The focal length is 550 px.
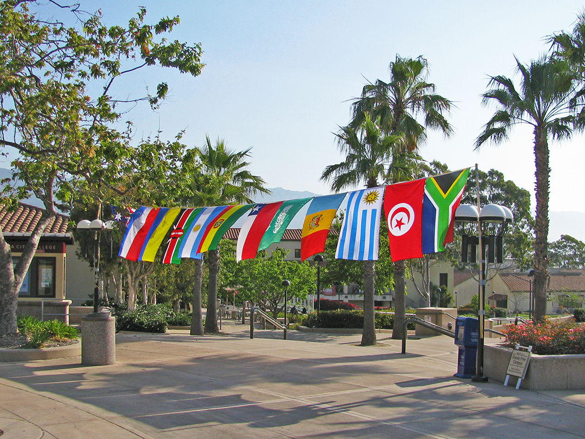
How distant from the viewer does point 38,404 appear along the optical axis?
345 inches

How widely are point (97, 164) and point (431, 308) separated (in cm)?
1625

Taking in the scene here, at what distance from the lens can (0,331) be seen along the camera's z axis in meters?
13.7

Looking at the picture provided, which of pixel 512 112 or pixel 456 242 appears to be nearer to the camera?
pixel 512 112

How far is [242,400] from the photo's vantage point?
9387 mm

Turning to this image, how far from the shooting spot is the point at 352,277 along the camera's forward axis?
114 ft

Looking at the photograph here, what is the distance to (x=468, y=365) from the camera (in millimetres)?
11617

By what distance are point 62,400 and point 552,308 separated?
70380 mm

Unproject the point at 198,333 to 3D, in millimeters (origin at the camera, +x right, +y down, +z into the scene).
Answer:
(-3948, 4811, 23195)

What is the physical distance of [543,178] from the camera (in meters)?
21.0

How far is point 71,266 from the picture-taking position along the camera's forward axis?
4027 centimetres

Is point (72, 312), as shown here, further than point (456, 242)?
No

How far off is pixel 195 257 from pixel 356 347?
6.84 metres

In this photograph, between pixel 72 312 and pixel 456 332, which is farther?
pixel 72 312

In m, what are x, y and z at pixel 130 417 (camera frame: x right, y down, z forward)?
(-2.41, 2.93, 8.15)

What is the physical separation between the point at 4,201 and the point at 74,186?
8.54 feet

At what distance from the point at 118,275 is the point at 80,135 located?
63.3ft

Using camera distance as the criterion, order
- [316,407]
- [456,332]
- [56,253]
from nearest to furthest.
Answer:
1. [316,407]
2. [456,332]
3. [56,253]

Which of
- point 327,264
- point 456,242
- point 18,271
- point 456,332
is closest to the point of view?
point 456,332

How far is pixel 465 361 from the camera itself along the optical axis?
11.6m

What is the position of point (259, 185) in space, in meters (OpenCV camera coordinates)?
(-1.51, -1.55, 25.32)

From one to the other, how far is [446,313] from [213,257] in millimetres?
10249

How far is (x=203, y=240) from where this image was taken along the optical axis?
46.8 ft
